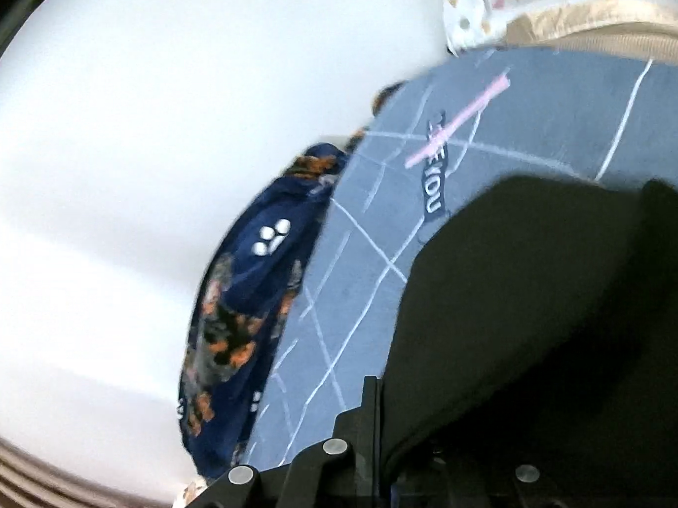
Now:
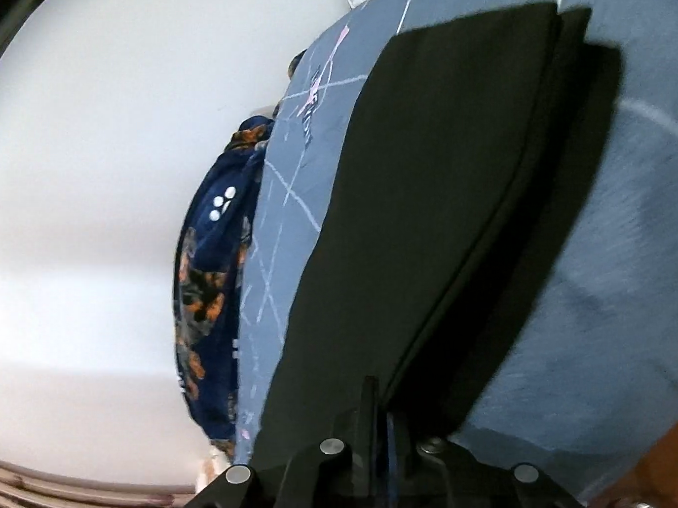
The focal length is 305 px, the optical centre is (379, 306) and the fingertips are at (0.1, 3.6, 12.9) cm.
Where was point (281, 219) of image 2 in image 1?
[370, 293]
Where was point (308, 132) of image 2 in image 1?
[437, 199]
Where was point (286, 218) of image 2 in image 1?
[380, 295]
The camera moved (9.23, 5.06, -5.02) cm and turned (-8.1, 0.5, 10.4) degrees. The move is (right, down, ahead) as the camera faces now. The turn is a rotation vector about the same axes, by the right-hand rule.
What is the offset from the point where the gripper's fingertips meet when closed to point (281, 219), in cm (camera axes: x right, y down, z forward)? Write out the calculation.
In image 1: (370, 293)
Lens distortion: too large to triangulate
Depth: about 31.4 cm
Right of the camera: about -10.9 cm
Down from the camera: about -9.7 cm
From the fingertips = (right, down, depth) - fingertips = (-10.9, -9.7, 31.4) - (0.1, 3.6, 12.9) = (-11.0, -13.3, 18.5) cm
Between the fingers? no
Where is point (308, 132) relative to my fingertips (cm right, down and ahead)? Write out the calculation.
In image 1: (437, 199)
Lens distortion: too large to triangulate
Depth: about 25.8 cm
Right of the camera: about -7.0 cm
Down from the camera: about -17.1 cm
From the fingertips = (right, down, depth) - fingertips = (-7.0, -17.1, 25.8) - (0.1, 3.6, 12.9) = (-7.1, -20.7, 12.9) cm
Between the fingers? no
